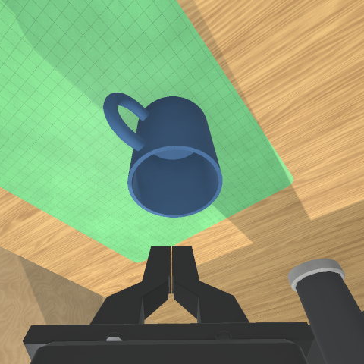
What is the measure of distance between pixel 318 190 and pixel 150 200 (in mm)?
227

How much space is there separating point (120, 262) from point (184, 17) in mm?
348

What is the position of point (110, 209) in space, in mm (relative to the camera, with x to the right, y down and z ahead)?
(-94, 36, 320)

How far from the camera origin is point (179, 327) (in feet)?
0.26

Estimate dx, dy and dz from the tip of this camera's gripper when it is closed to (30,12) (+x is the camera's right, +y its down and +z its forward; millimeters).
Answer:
(-107, -162, 55)

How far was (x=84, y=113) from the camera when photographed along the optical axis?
233 millimetres

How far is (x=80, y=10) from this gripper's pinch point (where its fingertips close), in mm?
187

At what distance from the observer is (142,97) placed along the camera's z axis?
227 millimetres

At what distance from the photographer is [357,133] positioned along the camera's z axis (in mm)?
265

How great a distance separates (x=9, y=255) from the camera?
55.1 centimetres

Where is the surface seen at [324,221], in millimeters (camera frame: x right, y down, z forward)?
(204, 57, 359)

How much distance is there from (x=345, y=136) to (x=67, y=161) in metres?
0.30

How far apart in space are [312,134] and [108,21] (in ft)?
0.72

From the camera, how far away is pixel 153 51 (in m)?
0.20

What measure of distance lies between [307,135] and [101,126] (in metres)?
0.21

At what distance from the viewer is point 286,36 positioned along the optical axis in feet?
0.66

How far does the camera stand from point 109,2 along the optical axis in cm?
18.0

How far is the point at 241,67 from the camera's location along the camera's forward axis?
0.706ft

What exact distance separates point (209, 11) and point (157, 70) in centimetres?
5.9

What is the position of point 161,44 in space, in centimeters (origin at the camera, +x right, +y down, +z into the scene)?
(-1.6, -11.1, 19.9)
